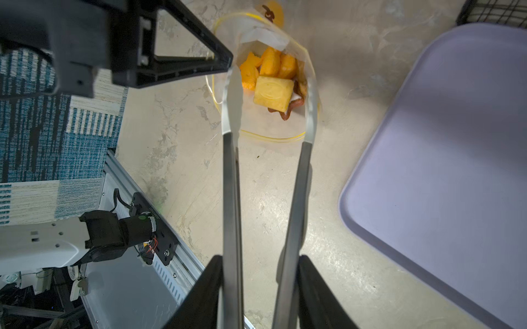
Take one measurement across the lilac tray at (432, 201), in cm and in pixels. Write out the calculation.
Physical span ≈ 23.8 cm
Opposite edges: (432, 43), (432, 287)
Apparent span = 287 - 43 = 244 px
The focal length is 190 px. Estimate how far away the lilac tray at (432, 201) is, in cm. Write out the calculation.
Depth = focal length · physical span / apparent span = 190 · 23.8 / 244 = 18.5 cm
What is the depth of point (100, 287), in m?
0.642
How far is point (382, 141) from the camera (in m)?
0.218
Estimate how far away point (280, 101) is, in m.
0.238
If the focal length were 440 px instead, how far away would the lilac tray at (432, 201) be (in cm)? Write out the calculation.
Depth = focal length · physical span / apparent span = 440 · 23.8 / 244 = 42.9 cm
